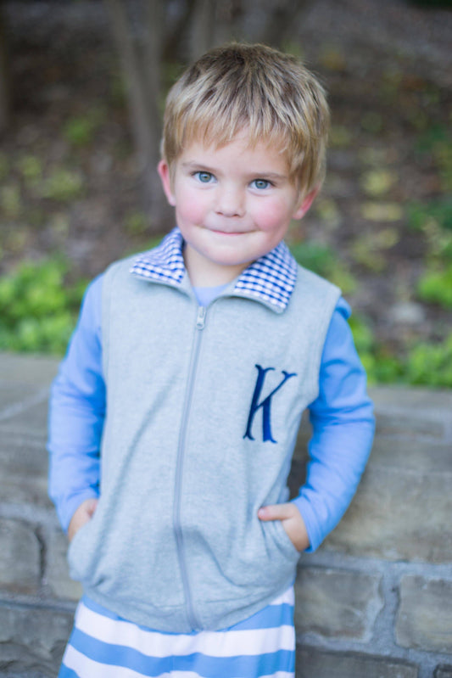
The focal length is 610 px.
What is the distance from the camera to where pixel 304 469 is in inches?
60.4

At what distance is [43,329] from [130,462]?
1.96 metres

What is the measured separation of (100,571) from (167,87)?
5365 millimetres

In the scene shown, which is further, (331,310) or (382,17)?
(382,17)

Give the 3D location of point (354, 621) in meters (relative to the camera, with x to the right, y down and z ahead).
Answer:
(0.31, 0.69, 1.50)

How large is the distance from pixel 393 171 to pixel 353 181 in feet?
1.21

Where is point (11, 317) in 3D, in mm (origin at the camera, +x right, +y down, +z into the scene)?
(-1167, -115, 3336)

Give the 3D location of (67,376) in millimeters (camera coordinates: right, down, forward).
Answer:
(-380, 89, 1470)

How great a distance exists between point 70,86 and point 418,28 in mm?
4950

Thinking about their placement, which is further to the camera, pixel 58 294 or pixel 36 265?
pixel 36 265

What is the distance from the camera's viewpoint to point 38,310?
334cm

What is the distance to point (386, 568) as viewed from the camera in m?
1.48

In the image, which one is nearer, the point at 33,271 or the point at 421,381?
the point at 421,381

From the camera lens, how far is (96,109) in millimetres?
6309

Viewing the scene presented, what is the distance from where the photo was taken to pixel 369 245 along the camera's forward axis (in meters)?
4.22

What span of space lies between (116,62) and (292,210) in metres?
6.74

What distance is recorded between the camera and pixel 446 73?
6977 mm

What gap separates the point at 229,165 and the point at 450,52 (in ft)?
25.6

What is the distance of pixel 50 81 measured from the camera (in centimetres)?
693

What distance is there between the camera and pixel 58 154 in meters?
5.70

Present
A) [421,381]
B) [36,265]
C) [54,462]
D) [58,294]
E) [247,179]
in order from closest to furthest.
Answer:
[247,179] → [54,462] → [421,381] → [58,294] → [36,265]

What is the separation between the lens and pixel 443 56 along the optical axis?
754 centimetres

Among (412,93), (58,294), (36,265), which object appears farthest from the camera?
(412,93)
